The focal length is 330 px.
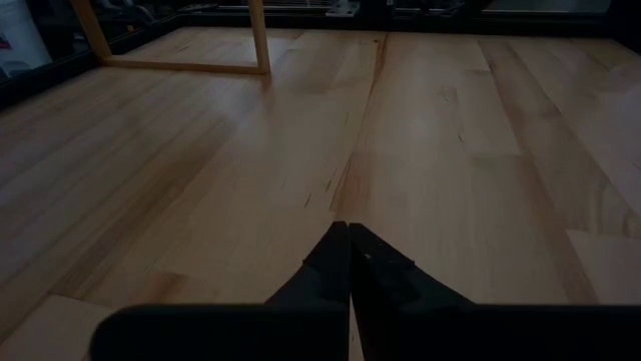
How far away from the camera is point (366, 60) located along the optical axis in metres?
0.433

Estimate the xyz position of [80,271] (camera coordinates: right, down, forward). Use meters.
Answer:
(-0.135, 0.049, 0.179)

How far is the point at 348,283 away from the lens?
0.217 ft

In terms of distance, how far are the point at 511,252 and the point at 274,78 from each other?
1.032 ft

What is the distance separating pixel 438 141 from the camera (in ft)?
0.891

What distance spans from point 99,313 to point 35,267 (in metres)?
0.060

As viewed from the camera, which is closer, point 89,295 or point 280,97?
point 89,295

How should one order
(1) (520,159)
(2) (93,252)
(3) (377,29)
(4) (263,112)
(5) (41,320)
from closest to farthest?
1. (5) (41,320)
2. (2) (93,252)
3. (1) (520,159)
4. (4) (263,112)
5. (3) (377,29)

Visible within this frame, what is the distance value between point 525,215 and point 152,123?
12.62 inches

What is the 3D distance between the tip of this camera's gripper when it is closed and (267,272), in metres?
0.082

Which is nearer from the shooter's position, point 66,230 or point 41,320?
point 41,320

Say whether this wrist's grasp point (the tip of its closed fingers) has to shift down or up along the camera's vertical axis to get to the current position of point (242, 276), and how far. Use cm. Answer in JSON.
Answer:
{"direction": "down", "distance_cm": 3.1}

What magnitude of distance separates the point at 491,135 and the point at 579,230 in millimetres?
111

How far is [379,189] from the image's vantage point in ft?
0.744

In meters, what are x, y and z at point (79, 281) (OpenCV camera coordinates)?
(-0.132, 0.053, 0.174)

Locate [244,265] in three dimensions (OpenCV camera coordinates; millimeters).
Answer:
(-43, 45, 179)

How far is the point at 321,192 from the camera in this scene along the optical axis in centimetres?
22.5

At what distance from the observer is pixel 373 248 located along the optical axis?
84 mm

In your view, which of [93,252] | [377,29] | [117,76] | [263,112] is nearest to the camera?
[93,252]

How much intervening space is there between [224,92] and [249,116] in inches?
2.82

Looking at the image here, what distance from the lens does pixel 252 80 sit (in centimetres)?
38.9

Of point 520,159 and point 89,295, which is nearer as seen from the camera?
point 89,295

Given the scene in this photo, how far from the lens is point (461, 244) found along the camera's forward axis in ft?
0.611

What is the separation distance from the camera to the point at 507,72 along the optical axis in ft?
1.274

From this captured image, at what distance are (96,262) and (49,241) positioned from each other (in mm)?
42

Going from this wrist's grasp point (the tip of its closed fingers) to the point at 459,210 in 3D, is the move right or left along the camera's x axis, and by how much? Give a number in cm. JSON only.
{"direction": "right", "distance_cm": 7.8}

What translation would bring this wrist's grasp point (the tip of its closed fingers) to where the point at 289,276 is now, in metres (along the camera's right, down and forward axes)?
(-0.028, 0.030, 0.063)
